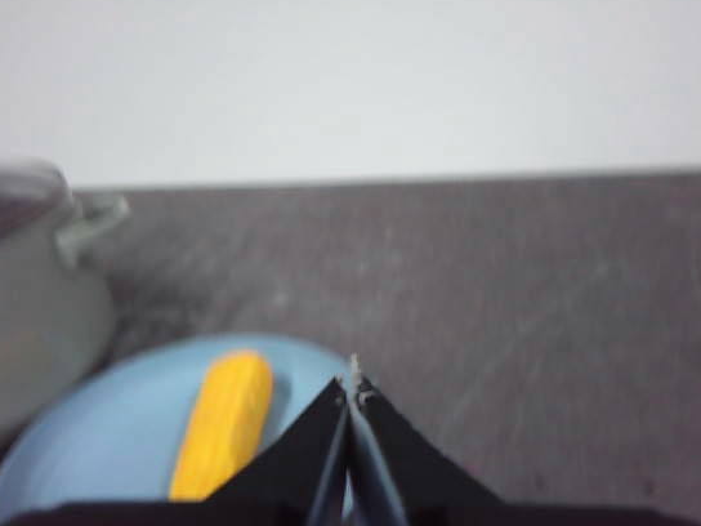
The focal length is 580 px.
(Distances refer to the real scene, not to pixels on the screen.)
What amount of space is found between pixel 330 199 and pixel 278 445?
64.7cm

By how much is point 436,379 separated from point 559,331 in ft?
0.345

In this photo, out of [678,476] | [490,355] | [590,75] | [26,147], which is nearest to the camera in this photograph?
[678,476]

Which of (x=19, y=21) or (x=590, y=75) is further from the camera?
(x=19, y=21)

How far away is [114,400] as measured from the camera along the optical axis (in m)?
0.371

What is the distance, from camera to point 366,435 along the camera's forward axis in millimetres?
100

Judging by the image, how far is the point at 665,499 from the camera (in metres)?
0.283

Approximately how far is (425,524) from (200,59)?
2.550 ft

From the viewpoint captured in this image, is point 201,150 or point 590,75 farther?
point 201,150

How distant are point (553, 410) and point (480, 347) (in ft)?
0.252

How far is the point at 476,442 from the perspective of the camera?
0.329m

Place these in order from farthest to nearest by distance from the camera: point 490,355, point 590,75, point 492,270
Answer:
point 590,75 > point 492,270 > point 490,355

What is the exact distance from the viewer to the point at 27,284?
33.0 cm

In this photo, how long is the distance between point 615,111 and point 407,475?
71.8 cm

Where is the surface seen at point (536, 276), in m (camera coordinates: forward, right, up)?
(0.501, 0.160, -0.012)

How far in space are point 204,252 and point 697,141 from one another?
590mm

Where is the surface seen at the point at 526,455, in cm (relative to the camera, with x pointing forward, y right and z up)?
(31.7, 9.7, -10.6)

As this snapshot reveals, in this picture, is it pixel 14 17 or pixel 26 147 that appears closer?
pixel 14 17

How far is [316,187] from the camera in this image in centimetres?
78.3

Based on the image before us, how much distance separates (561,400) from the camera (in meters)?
0.355

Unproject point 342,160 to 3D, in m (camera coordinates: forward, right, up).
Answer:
(0.787, -0.011, 0.138)

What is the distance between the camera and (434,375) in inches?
15.29

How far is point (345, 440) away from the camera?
0.375 feet
